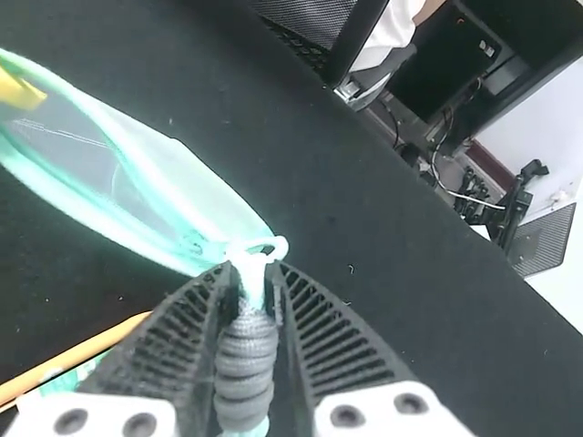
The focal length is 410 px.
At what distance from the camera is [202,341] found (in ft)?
0.316

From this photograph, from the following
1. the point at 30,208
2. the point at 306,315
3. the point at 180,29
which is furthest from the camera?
the point at 180,29

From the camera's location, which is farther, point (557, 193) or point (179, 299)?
point (557, 193)

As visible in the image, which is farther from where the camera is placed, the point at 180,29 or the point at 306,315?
the point at 180,29

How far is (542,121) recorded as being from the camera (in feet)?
5.033

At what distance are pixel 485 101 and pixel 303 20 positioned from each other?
111.5cm

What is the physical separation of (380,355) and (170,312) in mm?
52

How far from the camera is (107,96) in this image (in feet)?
1.221

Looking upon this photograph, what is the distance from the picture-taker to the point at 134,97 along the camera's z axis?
0.382 meters

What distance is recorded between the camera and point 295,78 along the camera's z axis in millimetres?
467

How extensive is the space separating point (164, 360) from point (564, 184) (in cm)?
164.3

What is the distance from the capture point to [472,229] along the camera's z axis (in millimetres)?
462

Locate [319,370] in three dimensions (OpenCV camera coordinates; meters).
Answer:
(0.007, 0.033, 0.088)

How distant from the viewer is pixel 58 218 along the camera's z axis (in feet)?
1.022

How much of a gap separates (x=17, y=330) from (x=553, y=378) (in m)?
0.469

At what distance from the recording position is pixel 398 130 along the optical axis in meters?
1.625

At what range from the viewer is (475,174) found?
1.642 m

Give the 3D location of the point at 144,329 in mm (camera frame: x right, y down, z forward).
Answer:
(-34, 27, 98)

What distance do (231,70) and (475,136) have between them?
4.755 feet

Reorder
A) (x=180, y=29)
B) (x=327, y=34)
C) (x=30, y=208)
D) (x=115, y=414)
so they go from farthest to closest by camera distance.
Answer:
(x=327, y=34)
(x=180, y=29)
(x=30, y=208)
(x=115, y=414)

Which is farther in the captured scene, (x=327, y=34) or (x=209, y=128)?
(x=327, y=34)

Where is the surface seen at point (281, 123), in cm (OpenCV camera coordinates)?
(-0.6, -9.4, 43.0)

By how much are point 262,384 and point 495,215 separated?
5.192 feet
